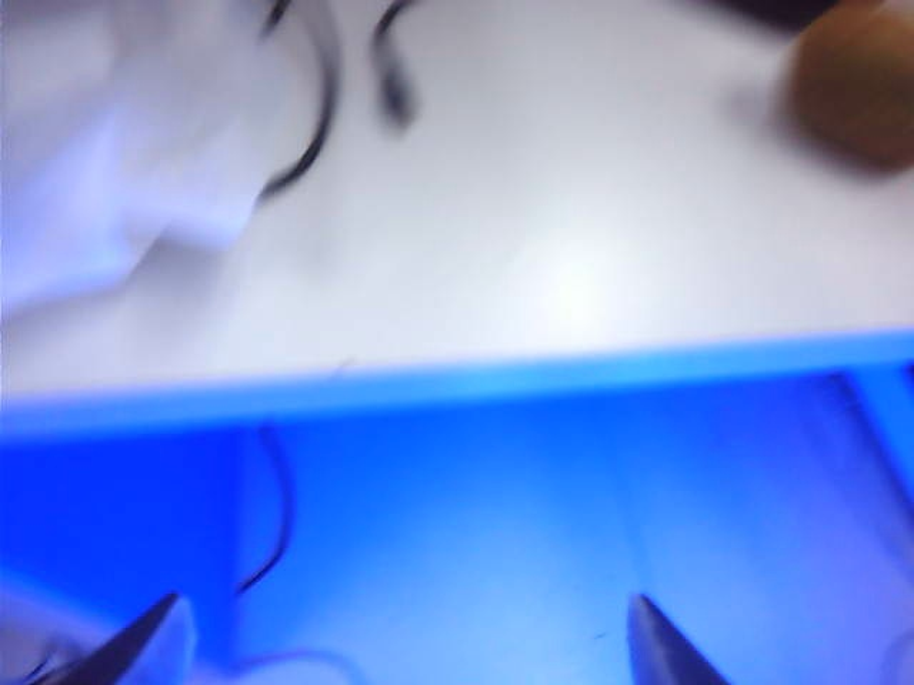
Operator: The gripper needs to line up with the kiwi seen at (854, 79); what side-to-side move does that take? Give it in cm. Answer in a sentence.
Robot: The off-center distance of the kiwi seen at (854, 79) from the gripper centerline is 15.2 cm to the right.
Operator: What's the forward offset of the kiwi seen at (854, 79) from the fingertips along the tool axis? Give it in cm. Answer in a sentence.
Robot: The approach-axis offset between the TCP and the kiwi seen at (854, 79) is 19.9 cm.
Operator: Looking at the wrist camera feed, what's the up/down separation between the kiwi seen at (854, 79) and the gripper's pointing line? Give it in cm. Answer in a sentence.
Robot: On the wrist cam picture, the kiwi seen at (854, 79) is away from where the fingers aim, vertically, by 4.8 cm up.
